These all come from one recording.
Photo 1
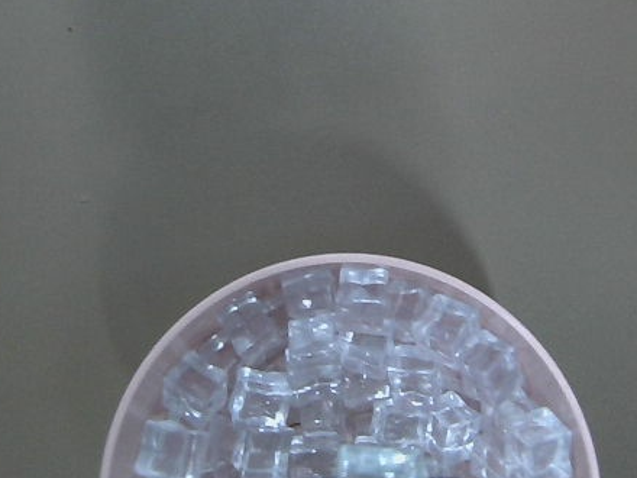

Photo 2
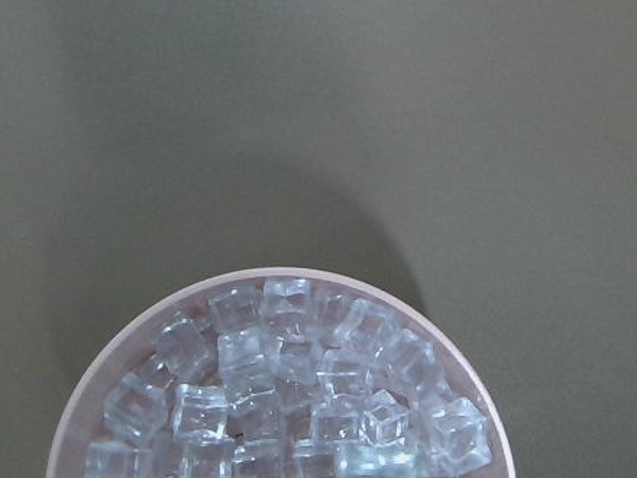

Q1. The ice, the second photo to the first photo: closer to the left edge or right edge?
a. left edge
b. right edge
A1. b.

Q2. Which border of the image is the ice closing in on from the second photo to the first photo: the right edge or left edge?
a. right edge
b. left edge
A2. a.

